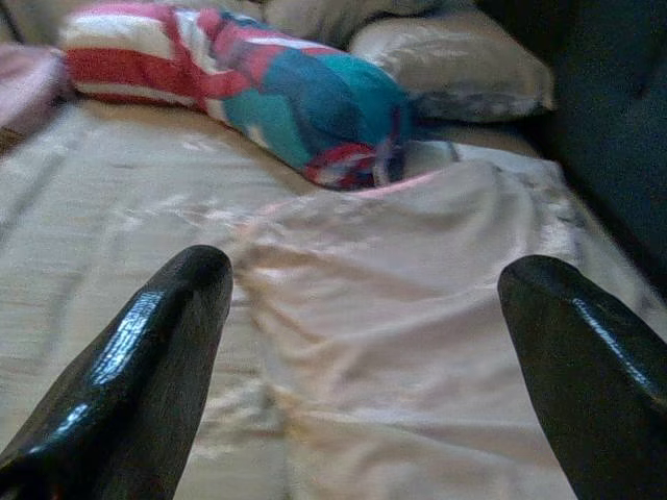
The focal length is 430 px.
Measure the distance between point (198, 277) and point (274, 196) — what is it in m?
0.61

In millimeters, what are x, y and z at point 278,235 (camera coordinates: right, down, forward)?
(-68, -17, 480)

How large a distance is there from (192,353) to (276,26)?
1.04 metres

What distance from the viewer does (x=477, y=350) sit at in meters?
0.35

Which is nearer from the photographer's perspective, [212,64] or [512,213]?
[512,213]

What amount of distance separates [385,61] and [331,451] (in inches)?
27.03

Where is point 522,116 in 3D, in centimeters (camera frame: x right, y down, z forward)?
(36.8, -26.8, 83.2)

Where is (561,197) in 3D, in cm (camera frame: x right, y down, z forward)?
(35.8, -8.5, 67.0)

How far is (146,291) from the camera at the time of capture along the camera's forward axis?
2.96 inches

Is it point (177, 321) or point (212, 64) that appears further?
point (212, 64)

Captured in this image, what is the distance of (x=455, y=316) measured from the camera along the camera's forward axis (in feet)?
1.24

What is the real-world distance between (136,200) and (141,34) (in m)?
0.40

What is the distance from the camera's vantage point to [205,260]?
94 mm

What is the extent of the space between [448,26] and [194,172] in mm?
578

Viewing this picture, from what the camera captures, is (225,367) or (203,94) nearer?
(225,367)

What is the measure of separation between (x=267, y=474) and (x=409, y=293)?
0.21 meters

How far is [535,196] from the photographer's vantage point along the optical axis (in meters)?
0.51

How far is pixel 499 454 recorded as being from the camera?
28.4 centimetres

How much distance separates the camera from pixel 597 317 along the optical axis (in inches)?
2.76

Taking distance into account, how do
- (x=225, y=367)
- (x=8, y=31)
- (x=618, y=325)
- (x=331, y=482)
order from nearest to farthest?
(x=618, y=325) → (x=331, y=482) → (x=225, y=367) → (x=8, y=31)

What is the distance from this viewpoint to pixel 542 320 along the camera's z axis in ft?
0.28

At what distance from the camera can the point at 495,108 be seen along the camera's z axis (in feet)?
2.70

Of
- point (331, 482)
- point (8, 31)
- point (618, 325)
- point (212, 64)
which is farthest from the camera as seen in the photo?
point (8, 31)
